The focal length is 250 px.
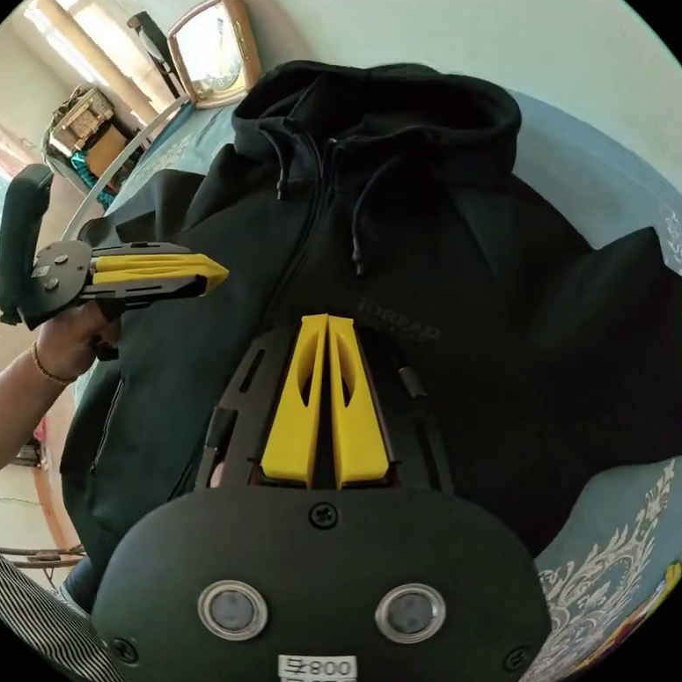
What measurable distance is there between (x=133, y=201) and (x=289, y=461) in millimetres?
677

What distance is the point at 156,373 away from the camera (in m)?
0.238

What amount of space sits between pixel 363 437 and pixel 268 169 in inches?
14.04

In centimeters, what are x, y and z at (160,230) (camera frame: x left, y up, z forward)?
(28.2, 17.2, 30.2)

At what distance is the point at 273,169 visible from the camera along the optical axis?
282 millimetres

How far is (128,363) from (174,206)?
0.262 m

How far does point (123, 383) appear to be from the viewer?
246 mm

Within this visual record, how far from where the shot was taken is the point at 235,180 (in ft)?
0.944

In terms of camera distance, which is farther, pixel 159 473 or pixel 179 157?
pixel 179 157

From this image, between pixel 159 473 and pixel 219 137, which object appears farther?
pixel 219 137

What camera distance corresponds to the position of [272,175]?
0.281 meters

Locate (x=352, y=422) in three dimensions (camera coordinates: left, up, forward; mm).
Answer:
(-4, -25, 74)

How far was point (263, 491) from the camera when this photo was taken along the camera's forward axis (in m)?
0.049

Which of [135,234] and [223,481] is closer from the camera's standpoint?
[223,481]

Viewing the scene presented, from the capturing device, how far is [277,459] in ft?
0.203

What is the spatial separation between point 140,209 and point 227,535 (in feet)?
1.952

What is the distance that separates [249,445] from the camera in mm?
64

